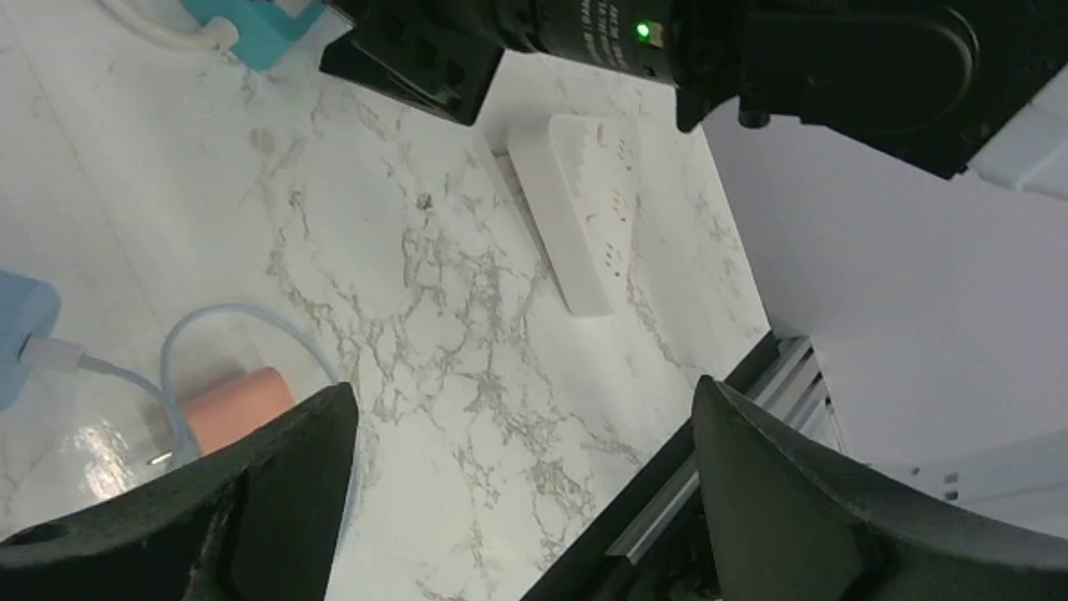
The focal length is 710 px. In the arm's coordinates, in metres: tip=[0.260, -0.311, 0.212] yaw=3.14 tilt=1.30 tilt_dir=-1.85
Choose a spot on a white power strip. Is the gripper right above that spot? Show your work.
White power strip: pixel (574, 219)
Going straight down, the gripper lands at: (177, 467)
Error right in the picture ~ 0.195 m
Error up in the picture ~ 0.156 m
Picture right, in the arm's axes = (cos(yaw), sin(yaw)) = (cos(3.14), sin(3.14)) = (-1.000, 0.002)
Picture up, in the arm's axes = (-sin(yaw), cos(yaw)) = (-0.002, -1.000)
Move = error right * picture right + error up * picture up = 0.195 * (-1.000, 0.002) + 0.156 * (-0.002, -1.000) = (-0.195, -0.156) m
New position = tip + move = (0.260, -0.311) + (-0.195, -0.156) = (0.065, -0.467) m
Distance to move = sqrt((-0.195)**2 + (-0.156)**2) = 0.250 m
Lined up (within 0.02 m)? 0.250 >= 0.02, so no
